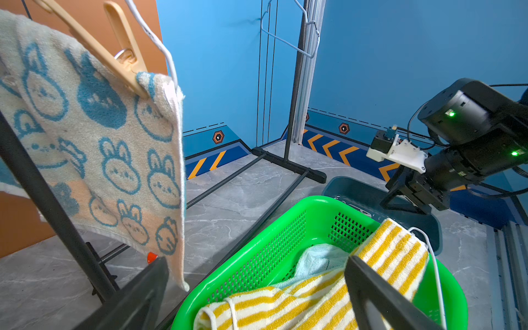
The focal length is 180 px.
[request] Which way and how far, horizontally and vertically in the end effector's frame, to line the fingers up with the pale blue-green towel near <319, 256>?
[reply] 12.6 cm to the right and 24.8 cm down
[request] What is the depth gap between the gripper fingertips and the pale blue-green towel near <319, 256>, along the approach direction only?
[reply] 19.5 cm
